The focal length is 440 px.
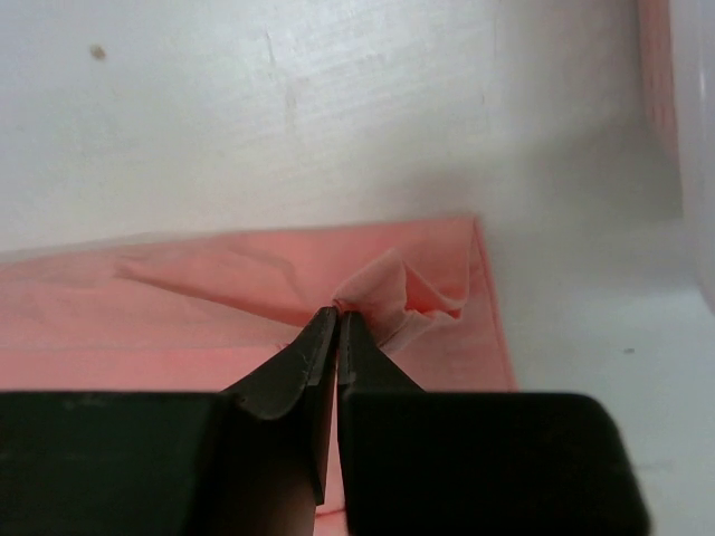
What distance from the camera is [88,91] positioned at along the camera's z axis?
191mm

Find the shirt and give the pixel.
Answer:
(407, 293)

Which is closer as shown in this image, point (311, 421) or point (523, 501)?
point (523, 501)

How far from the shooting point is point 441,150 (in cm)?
18.0

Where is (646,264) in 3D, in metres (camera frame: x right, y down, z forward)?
(0.122, -0.005, 0.183)

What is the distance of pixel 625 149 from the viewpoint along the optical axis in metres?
0.171

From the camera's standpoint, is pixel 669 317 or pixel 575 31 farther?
pixel 669 317

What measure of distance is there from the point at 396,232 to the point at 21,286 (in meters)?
0.194

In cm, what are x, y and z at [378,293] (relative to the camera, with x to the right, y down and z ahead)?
(0.7, 0.6, 15.2)

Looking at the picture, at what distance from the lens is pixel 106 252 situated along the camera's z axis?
212 mm

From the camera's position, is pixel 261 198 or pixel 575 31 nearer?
pixel 575 31

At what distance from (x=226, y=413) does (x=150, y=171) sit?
0.189 metres

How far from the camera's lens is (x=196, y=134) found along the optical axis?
0.625 feet

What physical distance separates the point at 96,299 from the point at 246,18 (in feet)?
0.491

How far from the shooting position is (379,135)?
7.14 inches

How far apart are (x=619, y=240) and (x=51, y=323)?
277mm

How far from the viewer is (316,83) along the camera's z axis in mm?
178

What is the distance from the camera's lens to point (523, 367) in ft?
0.673
